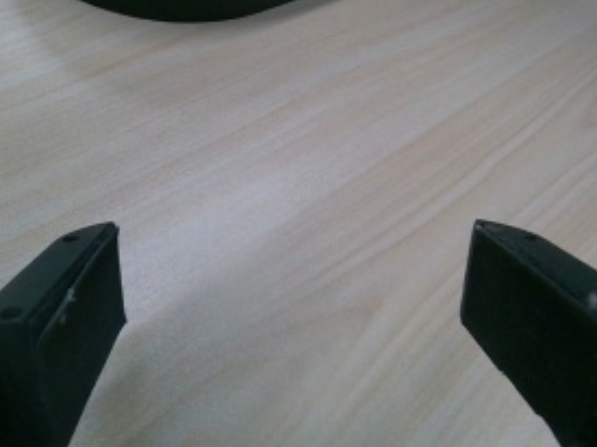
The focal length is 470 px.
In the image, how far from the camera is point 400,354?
0.142 meters

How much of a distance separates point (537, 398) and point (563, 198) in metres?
0.129

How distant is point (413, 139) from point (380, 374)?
8.9cm

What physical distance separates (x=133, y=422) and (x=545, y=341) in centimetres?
9.3

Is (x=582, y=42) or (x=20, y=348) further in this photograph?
(x=582, y=42)

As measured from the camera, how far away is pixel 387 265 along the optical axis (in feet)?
0.508

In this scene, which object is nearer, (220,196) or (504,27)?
(220,196)

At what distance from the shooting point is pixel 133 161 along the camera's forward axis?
0.480 ft

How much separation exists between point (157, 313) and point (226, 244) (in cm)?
3.0

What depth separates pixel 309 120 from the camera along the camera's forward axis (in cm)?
17.4

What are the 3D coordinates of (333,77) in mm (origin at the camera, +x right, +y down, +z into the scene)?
(13, -58, 187)

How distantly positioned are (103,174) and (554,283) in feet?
0.399

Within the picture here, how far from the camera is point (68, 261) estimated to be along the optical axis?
75mm

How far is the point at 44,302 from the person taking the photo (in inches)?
2.54

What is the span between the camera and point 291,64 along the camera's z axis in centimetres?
18.4

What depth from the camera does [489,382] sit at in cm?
14.6

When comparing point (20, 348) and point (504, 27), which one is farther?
point (504, 27)

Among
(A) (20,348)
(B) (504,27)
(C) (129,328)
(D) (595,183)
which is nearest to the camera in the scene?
(A) (20,348)

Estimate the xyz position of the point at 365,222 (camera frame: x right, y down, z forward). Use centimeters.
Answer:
(2.2, 0.0, 16.0)

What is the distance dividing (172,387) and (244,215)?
0.183ft

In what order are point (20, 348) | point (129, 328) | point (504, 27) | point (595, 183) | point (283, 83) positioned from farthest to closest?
1. point (504, 27)
2. point (595, 183)
3. point (283, 83)
4. point (129, 328)
5. point (20, 348)

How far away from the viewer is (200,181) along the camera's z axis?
5.90 inches

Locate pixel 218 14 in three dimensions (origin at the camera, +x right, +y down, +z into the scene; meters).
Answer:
(-0.032, -0.083, 0.181)
